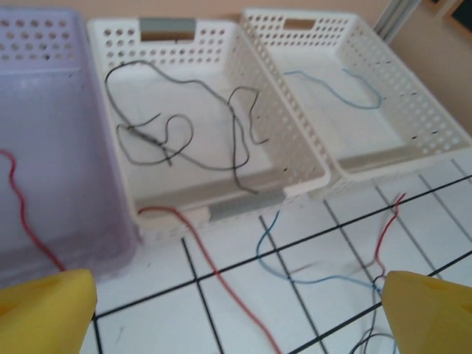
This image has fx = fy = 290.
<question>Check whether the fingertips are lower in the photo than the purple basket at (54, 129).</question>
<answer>yes</answer>
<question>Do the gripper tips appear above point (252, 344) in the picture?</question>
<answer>yes</answer>
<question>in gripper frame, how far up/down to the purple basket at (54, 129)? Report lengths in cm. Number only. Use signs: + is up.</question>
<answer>-3.1</answer>
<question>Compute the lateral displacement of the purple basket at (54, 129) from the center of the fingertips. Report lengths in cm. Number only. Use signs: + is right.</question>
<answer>-22.3</answer>
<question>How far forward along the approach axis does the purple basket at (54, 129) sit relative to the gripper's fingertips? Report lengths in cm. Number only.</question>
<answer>27.4</answer>
